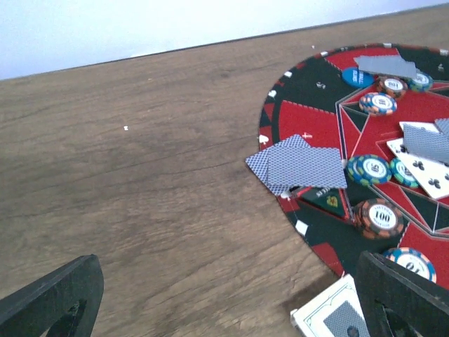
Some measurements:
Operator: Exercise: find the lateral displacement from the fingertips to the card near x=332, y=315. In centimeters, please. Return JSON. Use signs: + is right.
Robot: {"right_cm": 8.5}
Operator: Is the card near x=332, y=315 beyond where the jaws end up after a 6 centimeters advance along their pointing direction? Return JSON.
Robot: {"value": true}
